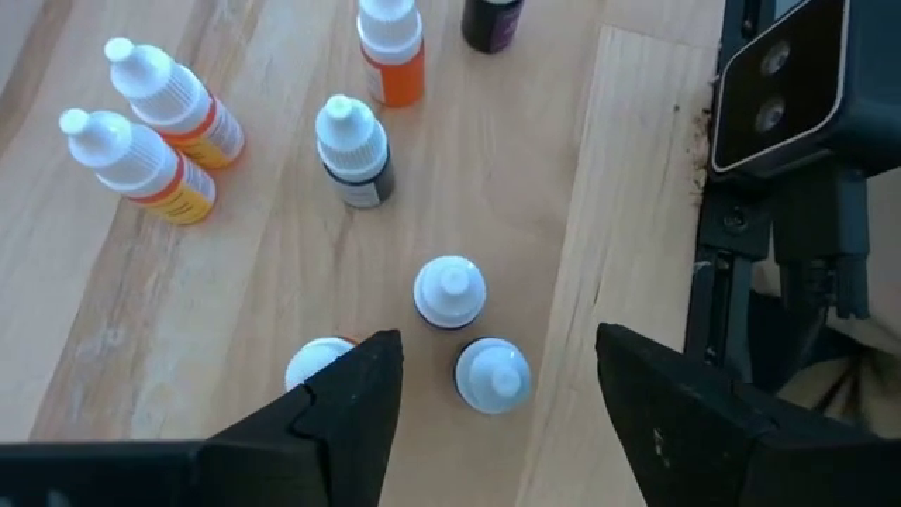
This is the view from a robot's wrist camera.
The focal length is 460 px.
To tow the small bottle at [176, 106] farther from the orange bottle at [389, 20], which way should the robot drag it, left or right?
left
If a sheet were pulled sideways across the picture so it covered the small bottle at [176, 106] before the orange bottle at [389, 20], which side would it come from, left or right?
left
In image coordinates where y increases downward, which object has the bigger y value: the orange bottle at [389, 20] or the small bottle at [176, 106]?
the small bottle
